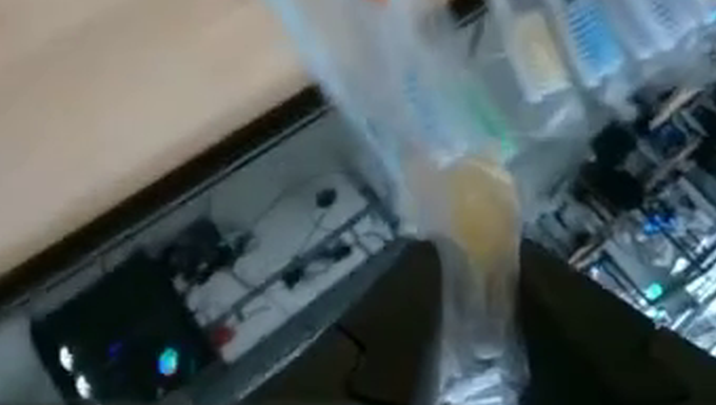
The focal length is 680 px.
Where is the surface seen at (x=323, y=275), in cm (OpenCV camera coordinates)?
(-14.6, 31.1, 301.9)

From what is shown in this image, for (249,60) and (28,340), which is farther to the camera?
(28,340)

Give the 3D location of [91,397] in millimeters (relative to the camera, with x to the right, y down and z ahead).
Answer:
(-845, 616, 2279)

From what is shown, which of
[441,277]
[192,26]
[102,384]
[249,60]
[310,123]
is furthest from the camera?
[102,384]

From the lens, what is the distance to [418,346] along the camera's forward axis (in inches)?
2.77

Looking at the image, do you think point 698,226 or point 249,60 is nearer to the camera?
point 249,60

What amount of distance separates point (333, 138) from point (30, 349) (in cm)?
130.9

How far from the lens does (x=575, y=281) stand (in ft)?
0.285

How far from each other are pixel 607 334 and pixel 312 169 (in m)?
2.824

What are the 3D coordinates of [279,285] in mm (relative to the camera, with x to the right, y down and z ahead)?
(-325, 342, 2915)

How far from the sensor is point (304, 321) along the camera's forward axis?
266.4cm

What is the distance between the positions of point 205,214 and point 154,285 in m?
0.316

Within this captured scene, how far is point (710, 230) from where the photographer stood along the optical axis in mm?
4730

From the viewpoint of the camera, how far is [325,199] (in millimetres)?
3246

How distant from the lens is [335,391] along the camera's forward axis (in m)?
0.062

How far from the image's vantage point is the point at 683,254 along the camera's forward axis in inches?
189.91

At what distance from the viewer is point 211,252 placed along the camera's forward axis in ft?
9.181

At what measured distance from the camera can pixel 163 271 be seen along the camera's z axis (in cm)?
246.3

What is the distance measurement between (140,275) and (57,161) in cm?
215.1

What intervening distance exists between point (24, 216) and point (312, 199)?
275.7 cm

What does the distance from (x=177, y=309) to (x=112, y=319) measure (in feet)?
0.689

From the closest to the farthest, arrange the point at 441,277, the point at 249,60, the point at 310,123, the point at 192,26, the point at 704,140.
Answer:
the point at 441,277, the point at 192,26, the point at 249,60, the point at 310,123, the point at 704,140

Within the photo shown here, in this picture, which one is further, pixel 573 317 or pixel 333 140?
pixel 333 140
